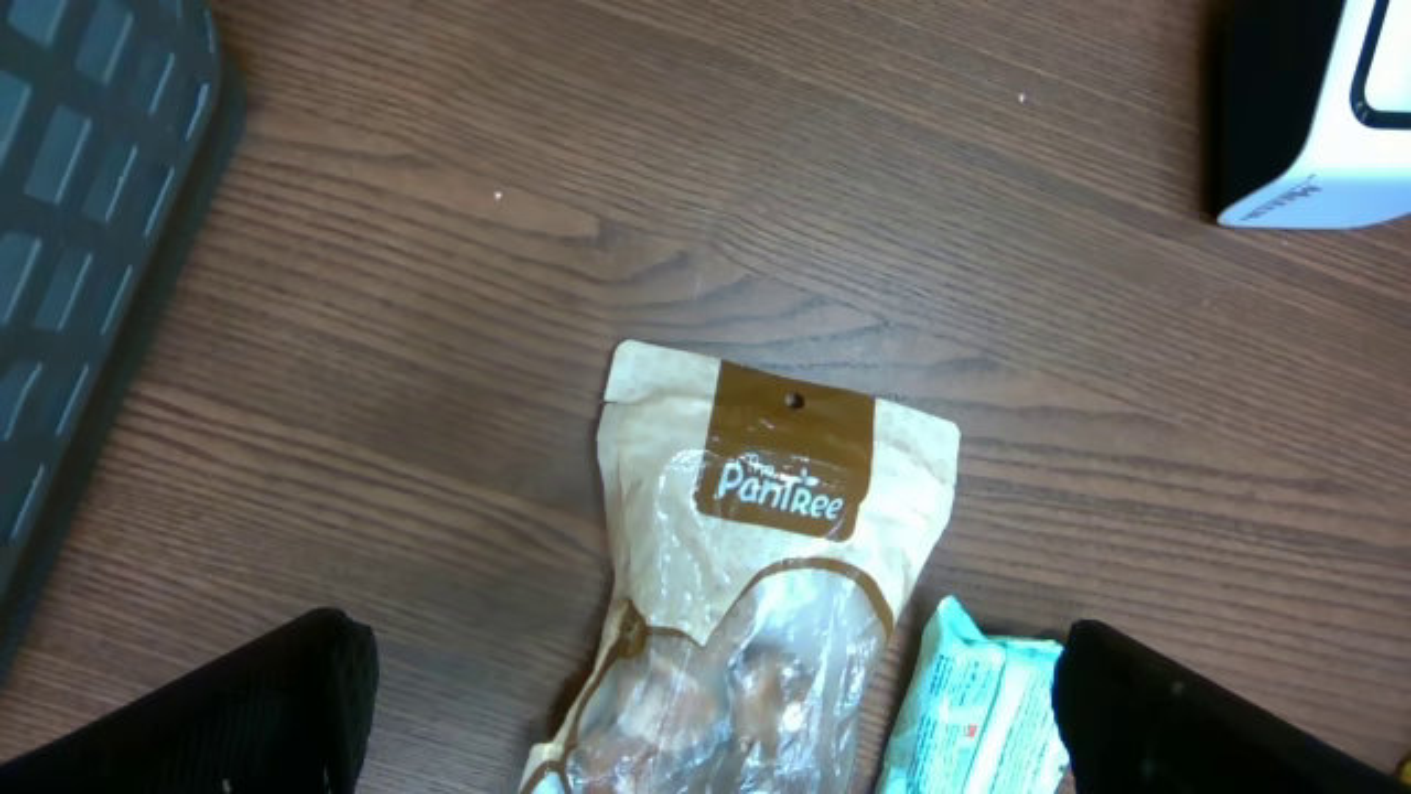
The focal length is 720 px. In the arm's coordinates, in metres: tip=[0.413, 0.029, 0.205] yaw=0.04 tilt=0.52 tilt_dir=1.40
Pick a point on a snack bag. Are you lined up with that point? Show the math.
Snack bag: pixel (781, 477)
Spot straight below the gripper: (648, 509)
Offset right in the picture ≈ 0.053 m
Offset up in the picture ≈ 0.013 m
Picture right, in the arm's axes = (cos(yaw), sin(yaw)) = (cos(0.04), sin(0.04)) = (0.999, 0.040)
Picture up, in the arm's axes = (-sin(yaw), cos(yaw)) = (-0.040, 0.999)
Move = offset right * picture right + offset up * picture up = 0.053 * (0.999, 0.040) + 0.013 * (-0.040, 0.999) = (0.052, 0.015) m
Goal = tip + move = (0.413, 0.029) + (0.052, 0.015) = (0.465, 0.044) m
Length of the move = sqrt(0.052^2 + 0.015^2) = 0.054 m
Lined up (within 0.02 m)? 0.054 >= 0.02, so no
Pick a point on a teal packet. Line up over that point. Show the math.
Teal packet: pixel (977, 746)
Spot straight below the gripper: (648, 509)
Offset right in the picture ≈ 0.135 m
Offset up in the picture ≈ -0.096 m
Picture right, in the arm's axes = (cos(yaw), sin(yaw)) = (cos(0.04), sin(0.04)) = (0.999, 0.040)
Picture up, in the arm's axes = (-sin(yaw), cos(yaw)) = (-0.040, 0.999)
Move = offset right * picture right + offset up * picture up = 0.135 * (0.999, 0.040) + (-0.096) * (-0.040, 0.999) = (0.139, -0.091) m
Goal = tip + move = (0.413, 0.029) + (0.139, -0.091) = (0.552, -0.062) m
Length of the move = sqrt(0.139^2 + (-0.091)^2) = 0.166 m
Lined up before moving (within 0.02 m)? 0.166 >= 0.02, so no
